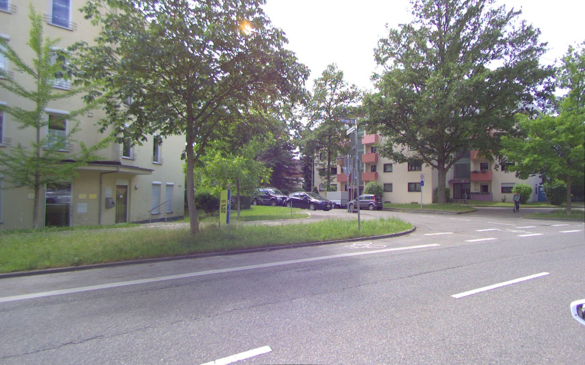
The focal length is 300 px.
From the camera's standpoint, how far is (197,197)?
68.7ft

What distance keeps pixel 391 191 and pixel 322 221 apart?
3341cm

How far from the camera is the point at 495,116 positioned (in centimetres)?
2429

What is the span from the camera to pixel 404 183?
4096 cm

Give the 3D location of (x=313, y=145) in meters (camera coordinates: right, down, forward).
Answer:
(2.37, -4.92, 39.05)

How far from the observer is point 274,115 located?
1072 cm

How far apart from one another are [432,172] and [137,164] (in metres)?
34.4

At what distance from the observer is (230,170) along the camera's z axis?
14463mm

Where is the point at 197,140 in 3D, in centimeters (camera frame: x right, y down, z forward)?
(-305, -132, 940)

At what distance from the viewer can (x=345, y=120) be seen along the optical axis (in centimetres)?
1098

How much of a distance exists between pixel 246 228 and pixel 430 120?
924 inches

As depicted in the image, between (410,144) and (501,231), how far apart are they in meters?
24.3

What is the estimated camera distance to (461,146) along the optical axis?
3177 centimetres

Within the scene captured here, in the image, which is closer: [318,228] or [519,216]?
[318,228]

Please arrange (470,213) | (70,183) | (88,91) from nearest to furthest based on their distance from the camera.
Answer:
(88,91)
(70,183)
(470,213)

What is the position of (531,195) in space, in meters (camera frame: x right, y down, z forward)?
(30.41, 1.28, 38.59)

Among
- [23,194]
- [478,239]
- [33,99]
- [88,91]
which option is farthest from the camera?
[23,194]

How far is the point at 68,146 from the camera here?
14.7 meters

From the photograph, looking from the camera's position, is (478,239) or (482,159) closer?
(478,239)

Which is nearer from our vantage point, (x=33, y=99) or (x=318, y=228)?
(x=318, y=228)

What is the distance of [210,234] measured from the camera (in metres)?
8.56

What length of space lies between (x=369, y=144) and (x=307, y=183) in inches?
692

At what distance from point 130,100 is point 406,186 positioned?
38.6 m
